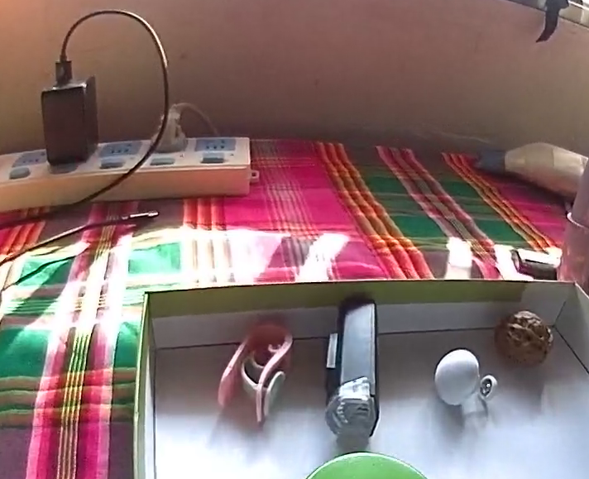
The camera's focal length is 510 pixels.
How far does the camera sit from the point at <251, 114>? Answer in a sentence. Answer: The camera is separated from the point at <251, 114> by 55.7 cm.
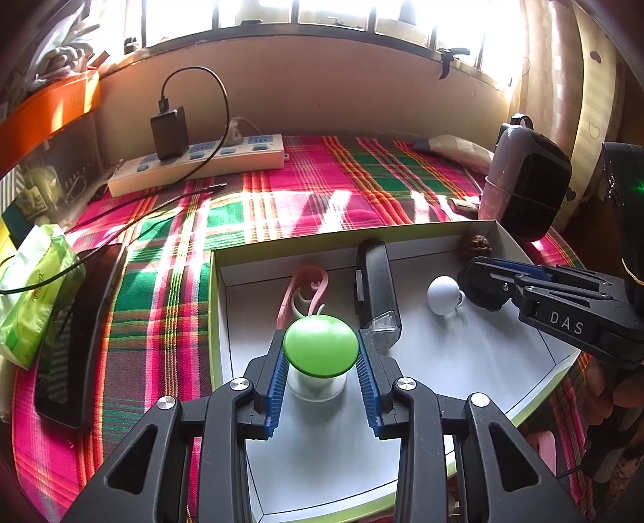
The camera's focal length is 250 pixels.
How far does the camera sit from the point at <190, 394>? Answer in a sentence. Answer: The camera is separated from the point at <190, 394> by 11.3 cm.
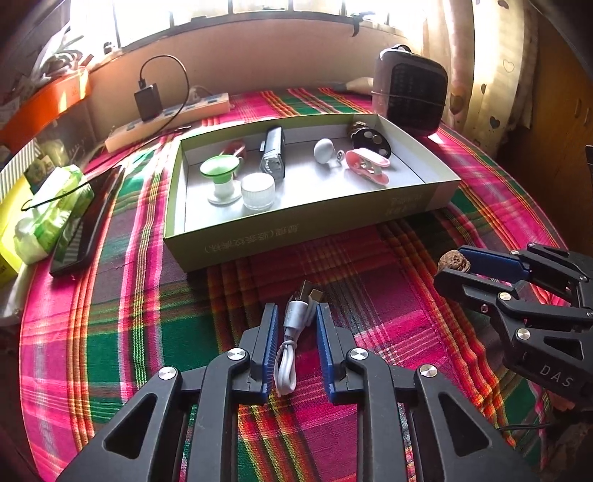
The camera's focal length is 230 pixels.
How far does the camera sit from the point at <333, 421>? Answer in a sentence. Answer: The camera is separated from the point at <333, 421> by 9.3 cm.
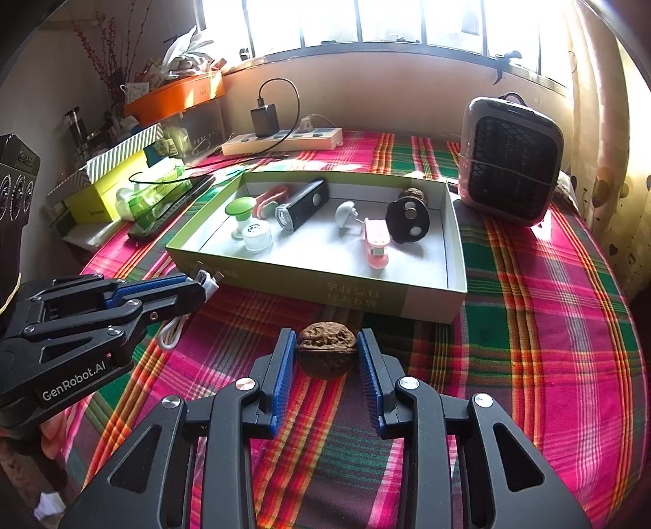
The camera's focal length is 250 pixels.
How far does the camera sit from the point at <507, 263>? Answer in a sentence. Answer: The camera is separated from the point at <507, 263> by 18.8 cm.
